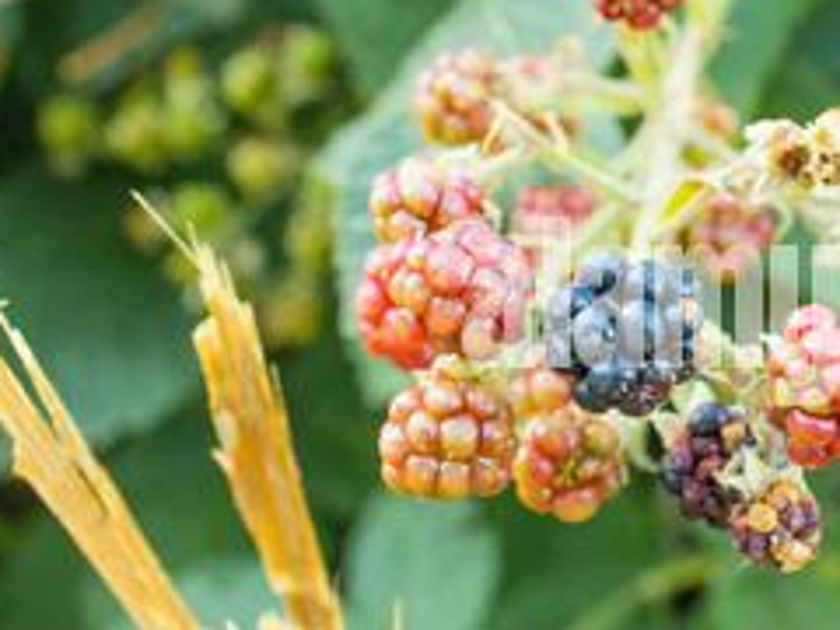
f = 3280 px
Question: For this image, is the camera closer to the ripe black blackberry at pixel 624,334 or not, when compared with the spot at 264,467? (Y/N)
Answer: Y

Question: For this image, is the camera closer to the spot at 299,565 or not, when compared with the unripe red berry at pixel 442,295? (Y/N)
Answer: N

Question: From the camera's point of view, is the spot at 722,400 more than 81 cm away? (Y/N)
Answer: N

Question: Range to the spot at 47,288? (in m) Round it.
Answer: 0.61 m

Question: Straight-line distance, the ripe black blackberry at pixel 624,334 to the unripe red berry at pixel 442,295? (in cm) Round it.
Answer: 2 cm

